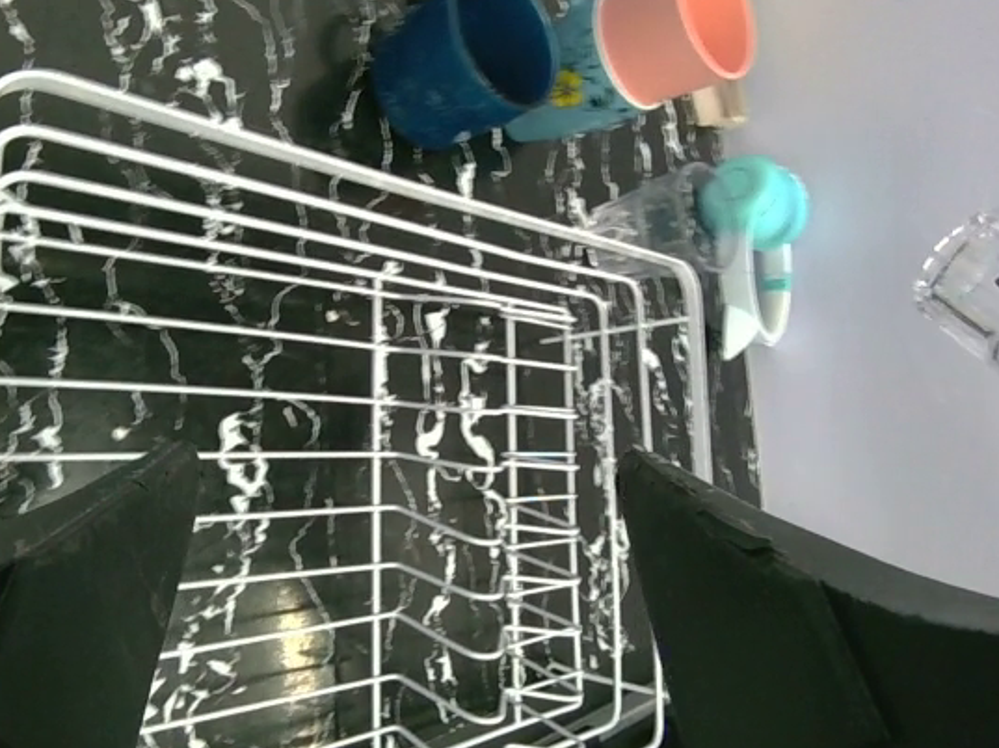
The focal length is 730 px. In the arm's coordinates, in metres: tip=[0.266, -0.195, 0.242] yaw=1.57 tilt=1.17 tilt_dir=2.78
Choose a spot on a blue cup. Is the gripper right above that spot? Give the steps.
Blue cup: pixel (586, 101)
Where the gripper would land: (82, 478)
Offset right in the picture ≈ 0.264 m
Offset up in the picture ≈ 0.247 m
Picture right, in the arm's axes = (cos(yaw), sin(yaw)) = (cos(1.57), sin(1.57)) = (0.001, 1.000)
Picture up, in the arm's axes = (-sin(yaw), cos(yaw)) = (-1.000, 0.001)
Move = offset right * picture right + offset up * picture up = 0.264 * (0.001, 1.000) + 0.247 * (-1.000, 0.001) = (-0.247, 0.264) m
New position = tip + move = (0.266, -0.195) + (-0.247, 0.264) = (0.019, 0.069) m
Distance to move = sqrt((-0.247)^2 + 0.264^2) = 0.362 m
Lined up (within 0.02 m)? 0.362 >= 0.02, so no
